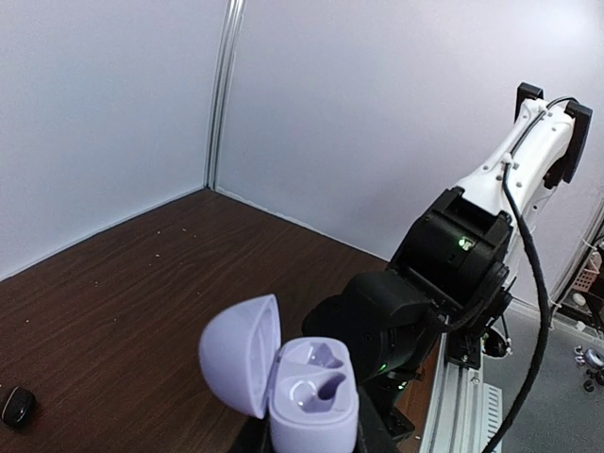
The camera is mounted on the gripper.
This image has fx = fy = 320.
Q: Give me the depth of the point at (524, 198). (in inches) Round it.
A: approx. 9 inches
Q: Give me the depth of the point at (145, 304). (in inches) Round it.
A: approx. 18 inches
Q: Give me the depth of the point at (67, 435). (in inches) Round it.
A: approx. 9 inches
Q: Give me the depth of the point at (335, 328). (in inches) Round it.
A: approx. 8 inches
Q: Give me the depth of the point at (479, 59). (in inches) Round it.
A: approx. 21 inches
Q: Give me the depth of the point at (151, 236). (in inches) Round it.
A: approx. 24 inches
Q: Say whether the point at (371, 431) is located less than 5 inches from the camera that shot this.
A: yes
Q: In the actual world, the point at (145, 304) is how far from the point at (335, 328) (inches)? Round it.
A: approx. 15 inches
